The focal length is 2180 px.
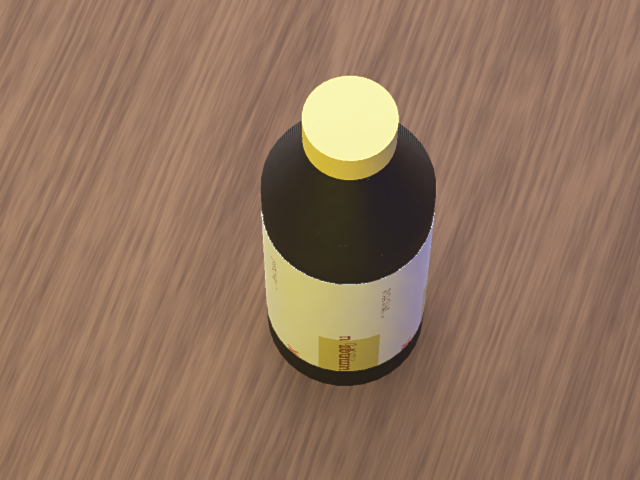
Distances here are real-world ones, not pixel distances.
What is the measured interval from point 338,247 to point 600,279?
0.511ft

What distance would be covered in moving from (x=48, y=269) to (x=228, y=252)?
2.69 inches

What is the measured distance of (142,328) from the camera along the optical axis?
2.670ft

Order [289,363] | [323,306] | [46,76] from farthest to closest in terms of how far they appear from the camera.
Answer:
1. [46,76]
2. [289,363]
3. [323,306]

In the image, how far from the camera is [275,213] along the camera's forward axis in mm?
711

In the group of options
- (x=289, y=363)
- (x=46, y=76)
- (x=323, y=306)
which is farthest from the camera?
(x=46, y=76)

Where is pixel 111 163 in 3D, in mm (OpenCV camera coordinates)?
(-81, -30, 843)

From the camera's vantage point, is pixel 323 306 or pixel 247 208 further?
pixel 247 208

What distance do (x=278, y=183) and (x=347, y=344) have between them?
0.277 ft

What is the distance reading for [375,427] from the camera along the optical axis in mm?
797

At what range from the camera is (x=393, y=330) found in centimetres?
76.9

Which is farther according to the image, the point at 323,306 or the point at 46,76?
the point at 46,76

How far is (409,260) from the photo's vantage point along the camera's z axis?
2.373 ft

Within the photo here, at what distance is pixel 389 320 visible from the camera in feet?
2.49

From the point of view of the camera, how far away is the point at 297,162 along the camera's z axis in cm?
69.7

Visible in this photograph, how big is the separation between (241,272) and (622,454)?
15.7 centimetres

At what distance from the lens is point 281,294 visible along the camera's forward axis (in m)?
0.76

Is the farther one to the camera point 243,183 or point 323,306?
point 243,183

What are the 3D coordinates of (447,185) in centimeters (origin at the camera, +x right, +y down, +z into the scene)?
(4.9, -2.1, 83.9)

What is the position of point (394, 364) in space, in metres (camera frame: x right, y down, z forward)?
(0.027, 0.046, 0.801)

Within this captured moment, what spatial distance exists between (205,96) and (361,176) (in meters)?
0.19

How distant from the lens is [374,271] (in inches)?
28.14
